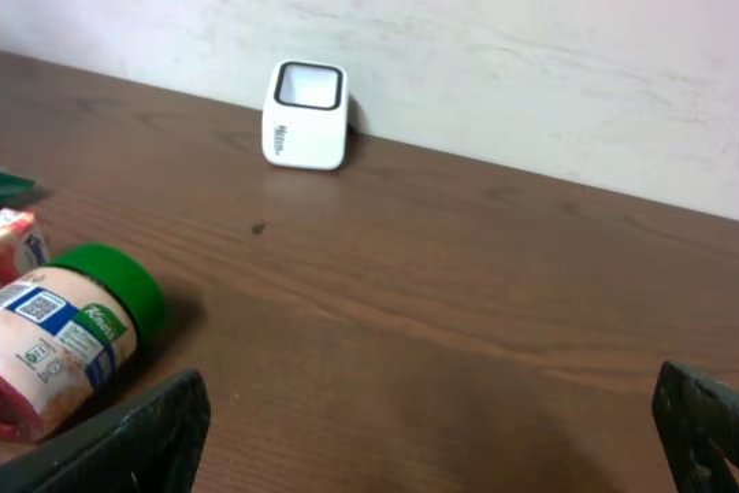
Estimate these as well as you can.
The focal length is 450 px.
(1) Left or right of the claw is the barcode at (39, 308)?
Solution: That's left.
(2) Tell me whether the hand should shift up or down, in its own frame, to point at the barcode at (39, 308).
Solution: Go down.
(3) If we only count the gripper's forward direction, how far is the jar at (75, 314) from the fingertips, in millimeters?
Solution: About 106mm.
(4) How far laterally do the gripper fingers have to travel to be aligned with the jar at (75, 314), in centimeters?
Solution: It's 16.8cm to the left.
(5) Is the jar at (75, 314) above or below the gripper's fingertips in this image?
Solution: The jar at (75, 314) appears above the gripper's fingertips in the image.
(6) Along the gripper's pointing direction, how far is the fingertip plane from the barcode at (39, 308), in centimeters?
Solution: About 9.9cm.
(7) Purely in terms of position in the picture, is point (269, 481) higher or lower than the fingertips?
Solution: Point (269, 481) is lower in the picture.
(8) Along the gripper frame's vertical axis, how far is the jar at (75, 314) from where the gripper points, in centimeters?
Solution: The gripper should go 4.7cm down.
